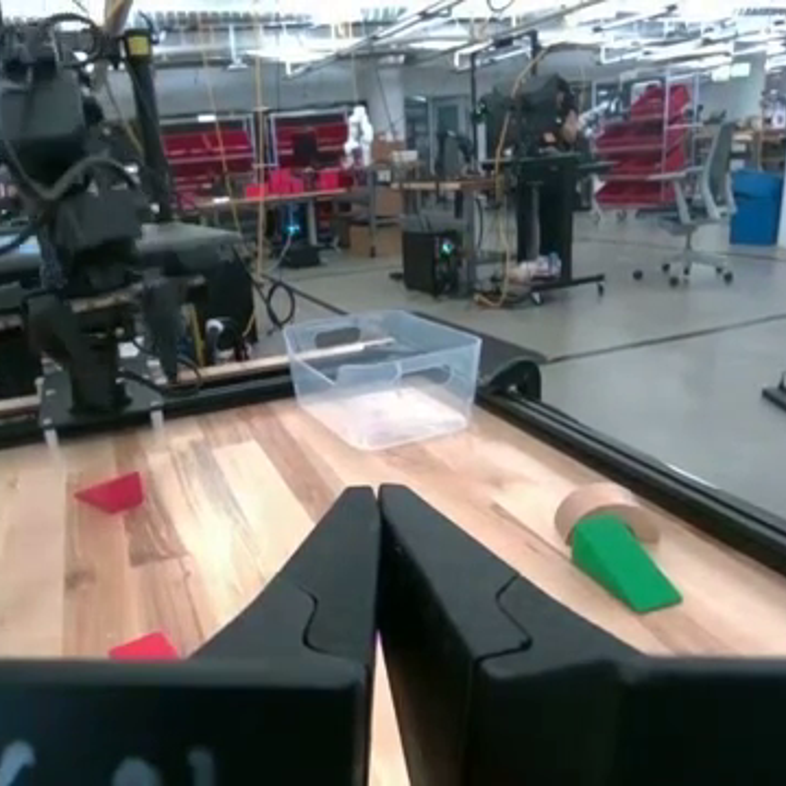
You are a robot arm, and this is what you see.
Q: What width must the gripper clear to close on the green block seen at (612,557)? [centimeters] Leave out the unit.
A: 3.3
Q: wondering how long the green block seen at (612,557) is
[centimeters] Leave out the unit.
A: 6.4
